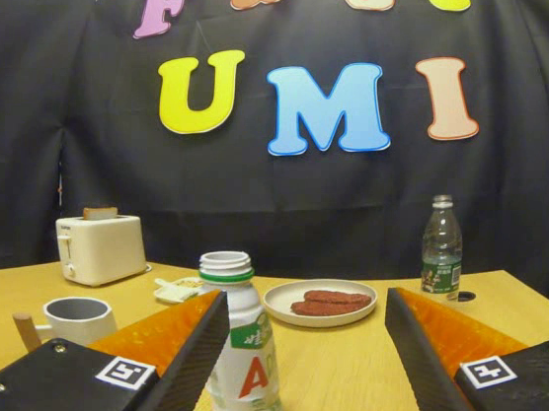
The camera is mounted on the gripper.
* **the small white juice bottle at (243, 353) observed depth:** 19.7 cm.
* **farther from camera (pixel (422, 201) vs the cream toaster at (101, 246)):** Pixel (422, 201).
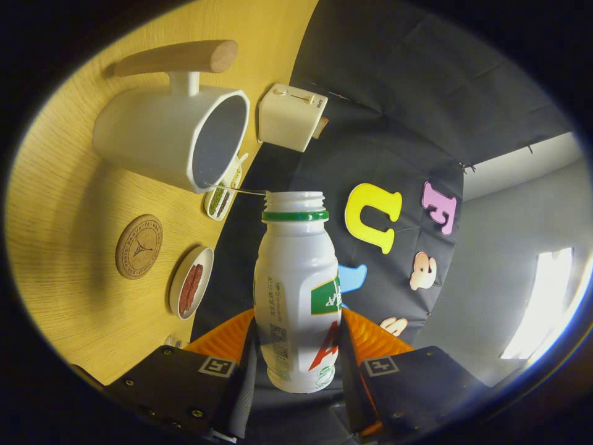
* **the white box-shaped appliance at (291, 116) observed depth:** 42.8 cm.
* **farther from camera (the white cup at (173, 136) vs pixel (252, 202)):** Pixel (252, 202).
